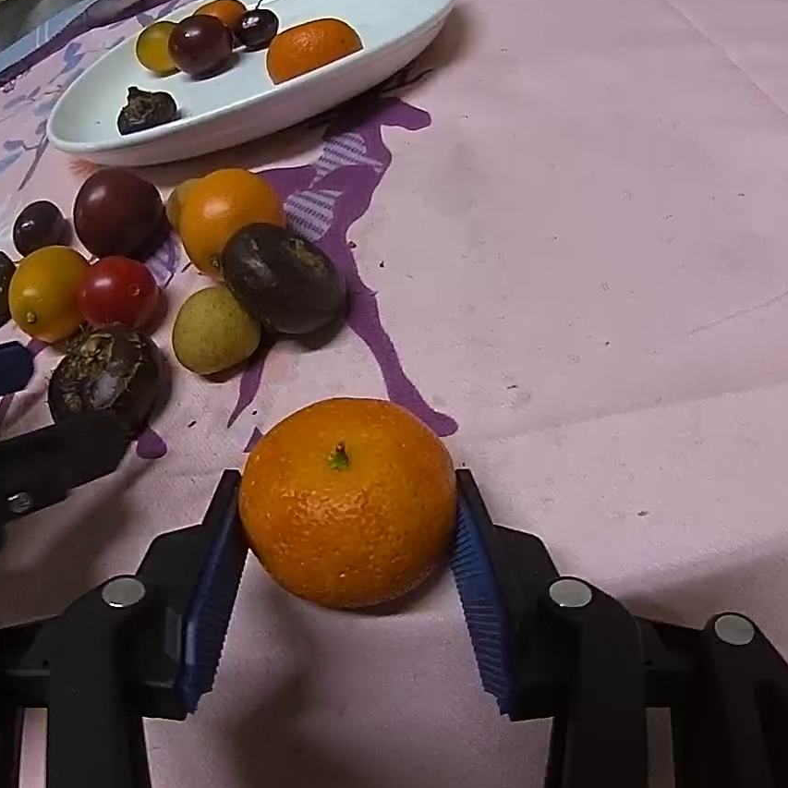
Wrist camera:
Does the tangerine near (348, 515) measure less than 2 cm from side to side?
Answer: No.
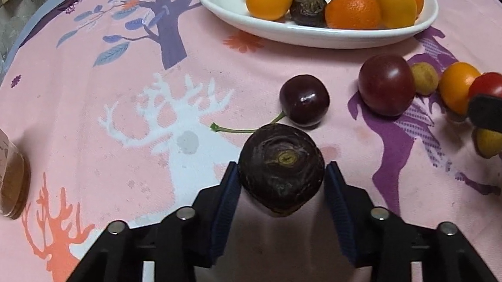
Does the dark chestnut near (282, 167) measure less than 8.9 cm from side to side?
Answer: Yes.
